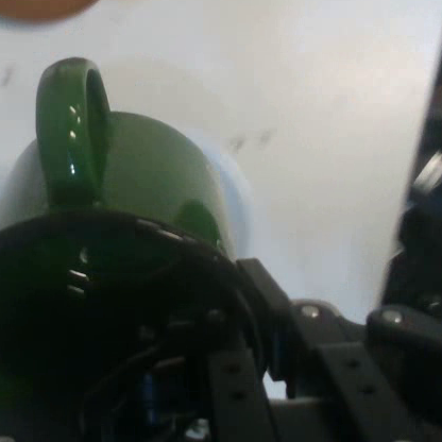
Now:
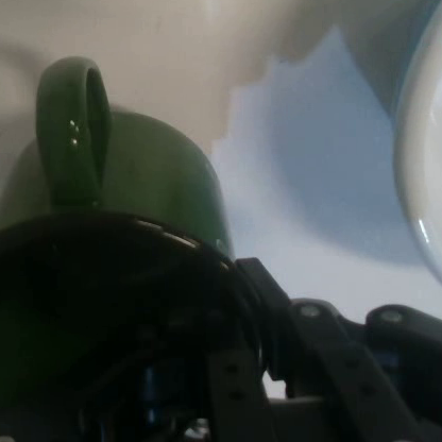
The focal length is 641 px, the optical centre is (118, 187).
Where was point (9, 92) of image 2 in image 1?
out of view
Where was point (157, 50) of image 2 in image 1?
out of view
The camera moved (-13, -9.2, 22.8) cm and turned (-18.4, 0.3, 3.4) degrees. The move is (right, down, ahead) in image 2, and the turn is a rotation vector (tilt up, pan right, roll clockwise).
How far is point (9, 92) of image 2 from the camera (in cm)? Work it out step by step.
Match in image 1: out of view, so can't triangulate
Depth: about 23.4 cm
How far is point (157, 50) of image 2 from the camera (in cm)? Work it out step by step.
Match in image 1: out of view, so can't triangulate
Depth: about 22.6 cm
